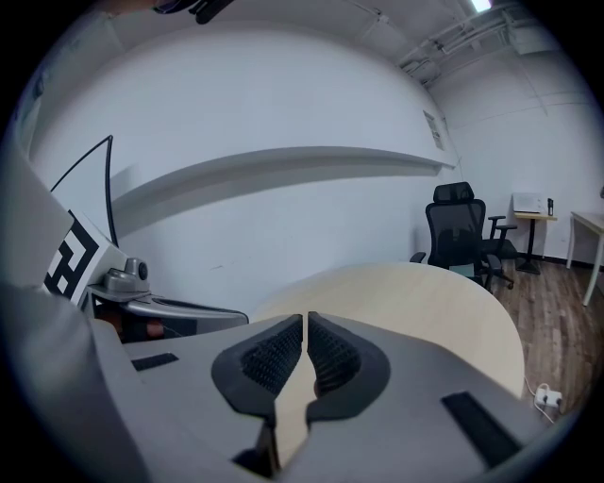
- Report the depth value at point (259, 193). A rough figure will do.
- 0.77 meters
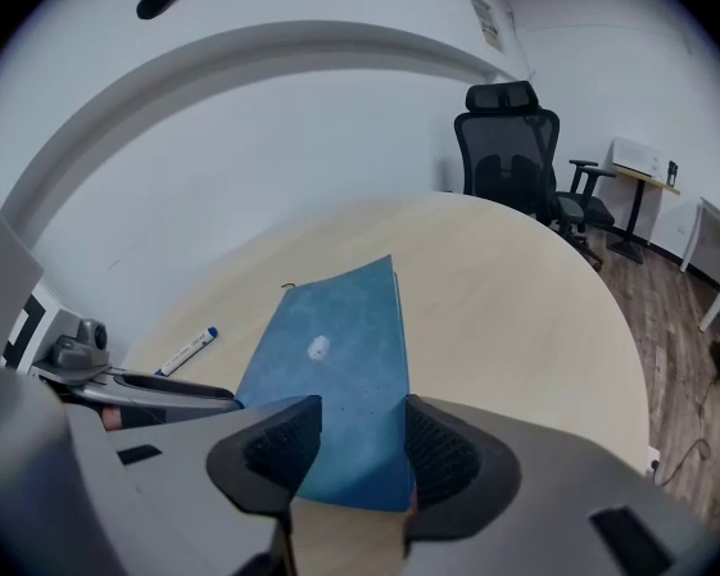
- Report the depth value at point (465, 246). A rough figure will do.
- 0.24 meters
